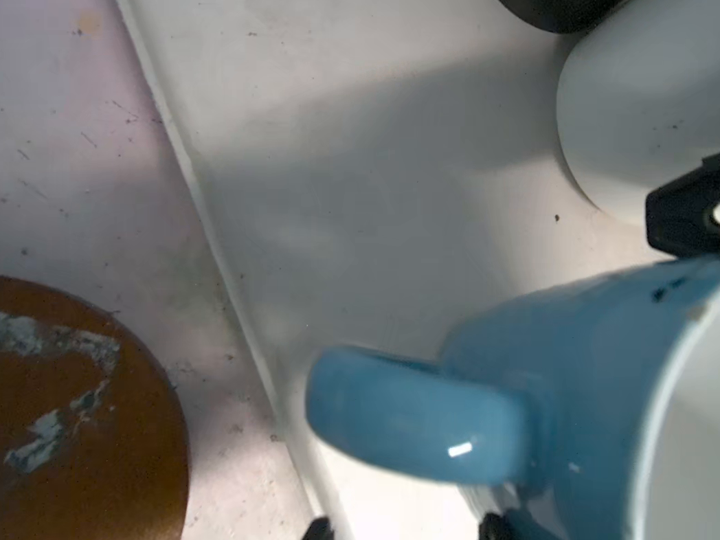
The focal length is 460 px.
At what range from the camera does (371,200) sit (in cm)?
16.2

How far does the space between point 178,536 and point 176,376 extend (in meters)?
0.040

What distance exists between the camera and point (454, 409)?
0.075 m

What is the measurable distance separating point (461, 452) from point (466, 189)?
4.56 inches

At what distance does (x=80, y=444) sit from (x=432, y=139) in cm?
13.8

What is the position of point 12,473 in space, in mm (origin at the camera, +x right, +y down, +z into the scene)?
(-85, 47, 124)

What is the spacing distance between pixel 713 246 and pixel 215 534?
0.150 meters

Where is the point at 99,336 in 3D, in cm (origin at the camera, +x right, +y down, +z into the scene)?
(-6.8, 1.6, 13.1)

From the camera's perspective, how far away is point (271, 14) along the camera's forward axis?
0.158 metres

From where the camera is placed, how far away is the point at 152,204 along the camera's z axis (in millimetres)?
145

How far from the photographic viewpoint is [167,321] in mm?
144

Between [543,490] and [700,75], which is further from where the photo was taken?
[700,75]

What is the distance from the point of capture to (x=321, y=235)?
0.515 feet

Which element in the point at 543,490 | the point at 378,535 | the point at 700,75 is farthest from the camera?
the point at 378,535

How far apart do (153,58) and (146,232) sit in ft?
0.164

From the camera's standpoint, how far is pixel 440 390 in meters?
0.075

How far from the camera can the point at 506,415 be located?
0.076 metres

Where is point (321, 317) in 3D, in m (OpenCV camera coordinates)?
(-0.012, 0.015, 0.155)

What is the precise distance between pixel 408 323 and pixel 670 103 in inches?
4.22

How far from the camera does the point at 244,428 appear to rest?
148 millimetres

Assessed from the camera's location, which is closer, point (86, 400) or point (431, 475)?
point (431, 475)

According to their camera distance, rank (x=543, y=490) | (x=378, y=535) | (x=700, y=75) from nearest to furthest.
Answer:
(x=543, y=490) → (x=700, y=75) → (x=378, y=535)
